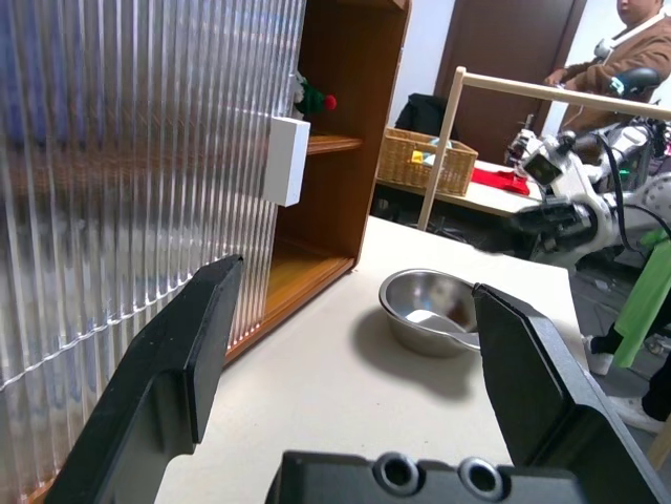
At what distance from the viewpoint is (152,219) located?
8.14 inches

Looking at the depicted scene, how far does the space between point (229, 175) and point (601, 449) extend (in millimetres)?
229

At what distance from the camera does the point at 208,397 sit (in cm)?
8.2

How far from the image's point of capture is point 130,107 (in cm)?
17.7

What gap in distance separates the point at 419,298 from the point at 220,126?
315 mm

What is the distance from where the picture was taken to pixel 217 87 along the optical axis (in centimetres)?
22.1

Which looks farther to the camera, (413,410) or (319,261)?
(319,261)

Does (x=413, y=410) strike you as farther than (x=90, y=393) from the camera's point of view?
Yes

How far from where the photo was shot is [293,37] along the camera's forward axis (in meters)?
0.27

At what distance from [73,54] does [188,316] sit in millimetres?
129

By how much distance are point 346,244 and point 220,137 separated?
32.8 cm

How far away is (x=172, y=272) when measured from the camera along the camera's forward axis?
231 millimetres

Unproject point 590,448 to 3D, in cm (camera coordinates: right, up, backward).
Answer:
(4.4, -3.3, -6.9)

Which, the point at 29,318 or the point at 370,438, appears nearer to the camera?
the point at 29,318

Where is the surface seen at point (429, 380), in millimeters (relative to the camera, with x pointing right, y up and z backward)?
(85, -113, -372)

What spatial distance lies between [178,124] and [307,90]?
0.857ft

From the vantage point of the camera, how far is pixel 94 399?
0.20 metres

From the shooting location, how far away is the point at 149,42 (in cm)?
17.5

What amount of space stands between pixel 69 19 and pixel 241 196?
0.455 feet

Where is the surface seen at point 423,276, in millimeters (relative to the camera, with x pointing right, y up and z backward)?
(101, -25, -471)

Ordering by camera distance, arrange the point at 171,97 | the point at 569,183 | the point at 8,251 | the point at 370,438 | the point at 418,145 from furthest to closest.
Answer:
the point at 418,145, the point at 569,183, the point at 370,438, the point at 171,97, the point at 8,251

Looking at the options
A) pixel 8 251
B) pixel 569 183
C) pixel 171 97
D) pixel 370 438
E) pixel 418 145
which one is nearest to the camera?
pixel 8 251

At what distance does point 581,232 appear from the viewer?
442 mm
